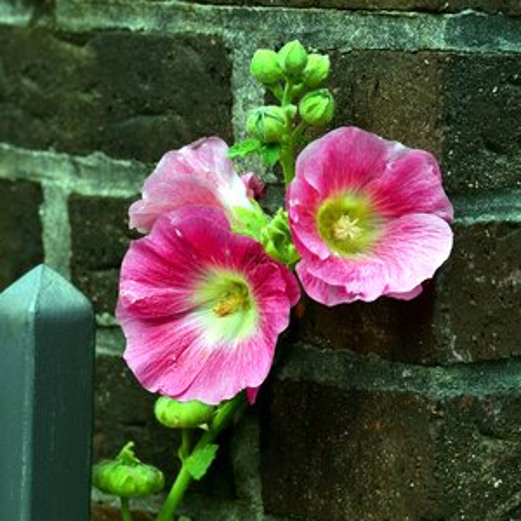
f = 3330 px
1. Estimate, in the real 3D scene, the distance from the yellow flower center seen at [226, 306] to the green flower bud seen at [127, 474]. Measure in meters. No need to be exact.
0.1 meters
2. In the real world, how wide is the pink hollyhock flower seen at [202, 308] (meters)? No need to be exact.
0.1 meters
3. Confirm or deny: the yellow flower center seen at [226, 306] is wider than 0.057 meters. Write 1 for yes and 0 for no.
0
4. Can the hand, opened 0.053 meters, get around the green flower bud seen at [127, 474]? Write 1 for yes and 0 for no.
1
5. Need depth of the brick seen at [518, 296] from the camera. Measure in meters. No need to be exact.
1.6 meters
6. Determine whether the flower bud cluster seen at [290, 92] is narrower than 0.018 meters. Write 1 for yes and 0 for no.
0
